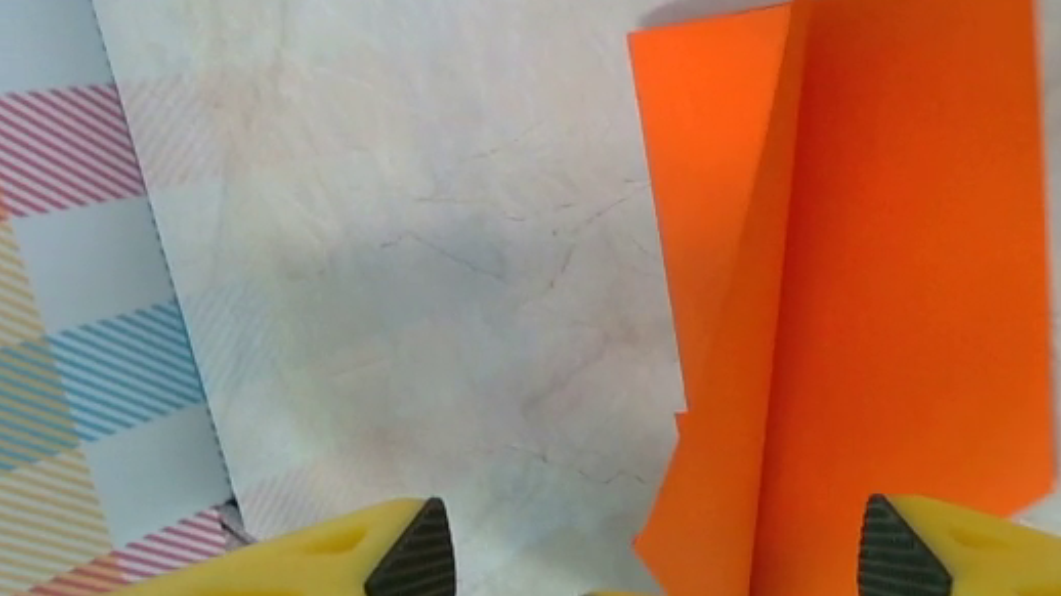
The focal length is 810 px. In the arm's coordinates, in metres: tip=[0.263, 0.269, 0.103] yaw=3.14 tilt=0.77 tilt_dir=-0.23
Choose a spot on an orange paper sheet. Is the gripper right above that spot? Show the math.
Orange paper sheet: at (844, 144)
Spot straight below the gripper: (985, 303)
Offset right in the picture ≈ -0.033 m
Offset up in the picture ≈ 0.028 m
Picture right, in the arm's axes = (cos(yaw), sin(yaw)) = (cos(3.14), sin(3.14)) = (-1.000, 0.002)
Picture up, in the arm's axes = (-sin(yaw), cos(yaw)) = (-0.002, -1.000)
Move = offset right · picture right + offset up · picture up = -0.033 · (-1.000, 0.002) + 0.028 · (-0.002, -1.000) = (0.033, -0.028) m
Goal = tip + move = (0.263, 0.269) + (0.033, -0.028) = (0.296, 0.241) m
Length of the move = √(0.033² + (-0.028)²) = 0.043 m
Lined up (within 0.02 m)? 0.043 ≥ 0.02, so no
